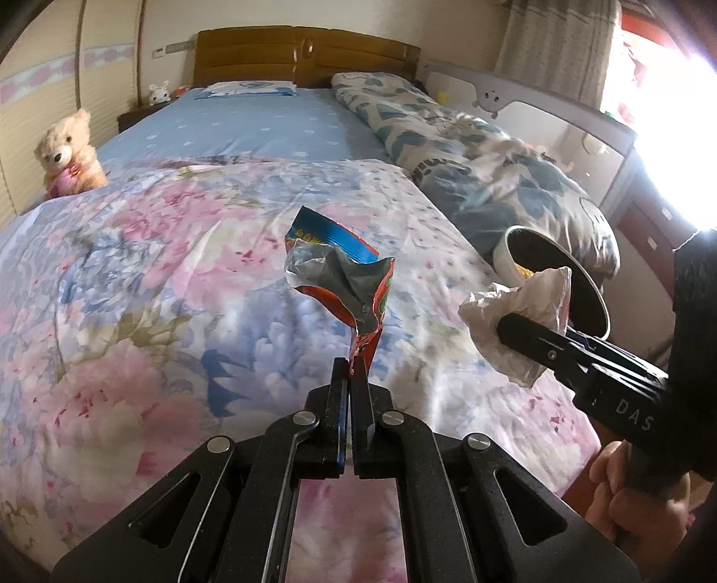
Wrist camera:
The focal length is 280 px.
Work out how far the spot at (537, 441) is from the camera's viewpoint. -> 146 mm.
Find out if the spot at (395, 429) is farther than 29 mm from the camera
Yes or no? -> Yes.
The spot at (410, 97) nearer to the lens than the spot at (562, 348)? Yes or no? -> No.
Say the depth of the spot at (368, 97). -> 1089 mm.
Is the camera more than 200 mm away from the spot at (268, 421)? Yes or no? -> No.
